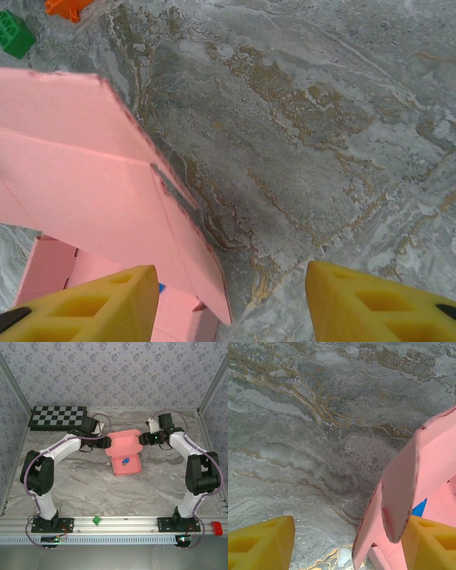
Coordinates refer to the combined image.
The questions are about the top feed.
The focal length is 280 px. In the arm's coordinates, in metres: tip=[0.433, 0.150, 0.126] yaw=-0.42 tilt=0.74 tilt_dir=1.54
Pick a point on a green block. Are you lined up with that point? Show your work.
Green block: pixel (14, 32)
Going straight down, the gripper lands at: (283, 256)
Error right in the picture ~ -0.287 m
Error up in the picture ~ 0.246 m
Picture right, in the arm's axes = (cos(yaw), sin(yaw)) = (cos(-0.42), sin(-0.42)) = (0.913, -0.408)
Picture up, in the arm's axes = (-sin(yaw), cos(yaw)) = (0.408, 0.913)
Move = error right * picture right + error up * picture up = -0.287 * (0.913, -0.408) + 0.246 * (0.408, 0.913) = (-0.162, 0.342) m
Target = tip + move = (0.433, 0.150) + (-0.162, 0.342) = (0.271, 0.492) m
Distance to move = sqrt((-0.162)**2 + 0.342**2) = 0.378 m
Lined up (within 0.02 m)? 0.378 >= 0.02, so no
